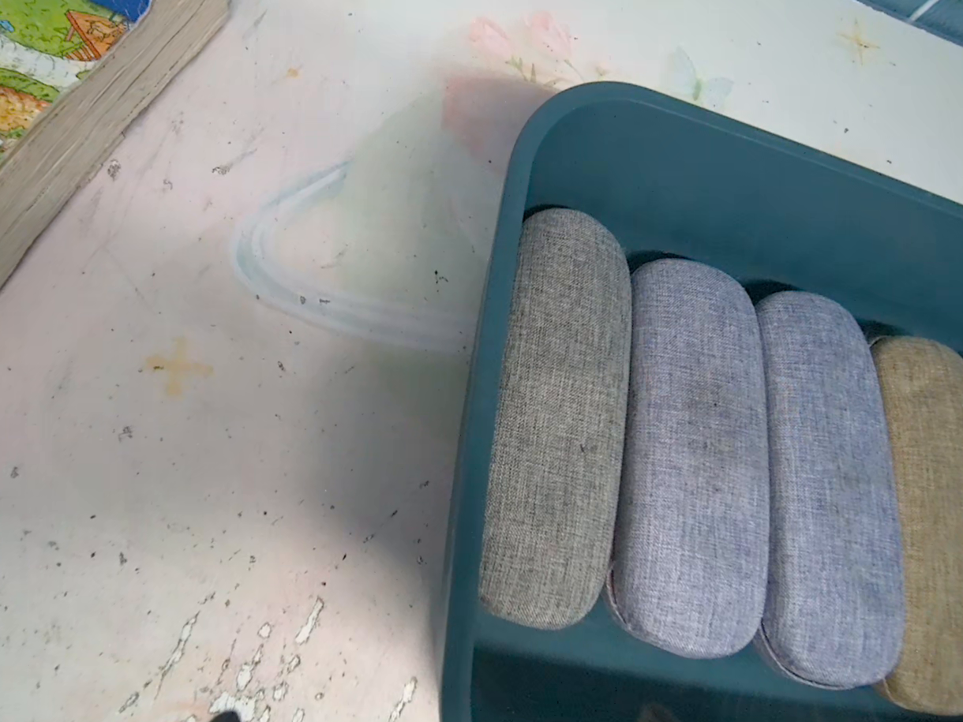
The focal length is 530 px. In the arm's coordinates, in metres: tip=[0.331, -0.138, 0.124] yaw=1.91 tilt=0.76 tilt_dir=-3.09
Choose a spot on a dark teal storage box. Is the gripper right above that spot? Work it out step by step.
Dark teal storage box: pixel (806, 237)
Going straight down, the gripper lands at: (362, 628)
Offset right in the image ~ 0.188 m
Offset up in the image ~ 0.154 m
Image right, in the arm's axes = (cos(yaw), sin(yaw)) = (cos(1.91), sin(1.91)) = (-0.333, 0.943)
Image up, in the arm's axes = (-sin(yaw), cos(yaw)) = (-0.943, -0.333)
Move = offset right * image right + offset up * image up = 0.188 * (-0.333, 0.943) + 0.154 * (-0.943, -0.333) = (-0.208, 0.126) m
Target = tip + move = (0.331, -0.138) + (-0.208, 0.126) = (0.123, -0.012) m
Distance to move = sqrt((-0.208)**2 + 0.126**2) = 0.243 m
Lined up (within 0.02 m)? 0.243 >= 0.02, so no
